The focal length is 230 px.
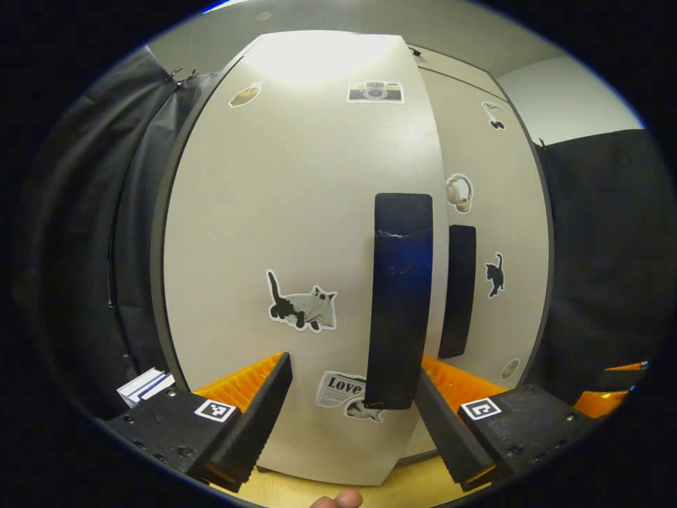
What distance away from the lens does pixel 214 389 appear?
81 millimetres

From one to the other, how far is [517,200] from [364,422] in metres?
0.325

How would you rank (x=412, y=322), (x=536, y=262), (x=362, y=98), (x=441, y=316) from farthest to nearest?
1. (x=536, y=262)
2. (x=362, y=98)
3. (x=441, y=316)
4. (x=412, y=322)

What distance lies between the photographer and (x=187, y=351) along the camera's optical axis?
15.7 cm

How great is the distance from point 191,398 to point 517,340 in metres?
0.335

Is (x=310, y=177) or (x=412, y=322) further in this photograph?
(x=310, y=177)

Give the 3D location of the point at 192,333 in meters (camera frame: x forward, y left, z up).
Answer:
(0.157, 0.129, -0.078)

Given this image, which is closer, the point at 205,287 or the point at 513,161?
the point at 205,287

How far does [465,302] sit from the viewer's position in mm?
180

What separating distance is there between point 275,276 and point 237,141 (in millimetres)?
140

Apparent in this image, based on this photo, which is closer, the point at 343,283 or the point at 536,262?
the point at 343,283

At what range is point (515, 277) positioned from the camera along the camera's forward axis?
0.683 feet

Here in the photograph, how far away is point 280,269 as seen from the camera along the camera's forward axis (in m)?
0.149

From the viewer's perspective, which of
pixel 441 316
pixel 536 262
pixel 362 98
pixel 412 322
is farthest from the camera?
pixel 536 262

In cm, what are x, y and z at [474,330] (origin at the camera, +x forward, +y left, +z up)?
(20.0, -14.7, -9.4)

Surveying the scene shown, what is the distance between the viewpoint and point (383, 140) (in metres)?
0.144

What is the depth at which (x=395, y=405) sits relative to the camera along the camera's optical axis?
0.347 feet

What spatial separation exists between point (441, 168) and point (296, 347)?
174 mm

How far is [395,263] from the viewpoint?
0.110 m

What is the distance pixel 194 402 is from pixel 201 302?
11.3cm

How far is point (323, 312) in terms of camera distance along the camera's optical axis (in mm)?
143

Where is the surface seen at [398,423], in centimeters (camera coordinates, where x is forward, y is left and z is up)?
(12.4, -4.5, -15.1)

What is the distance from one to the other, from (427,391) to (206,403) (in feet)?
0.350
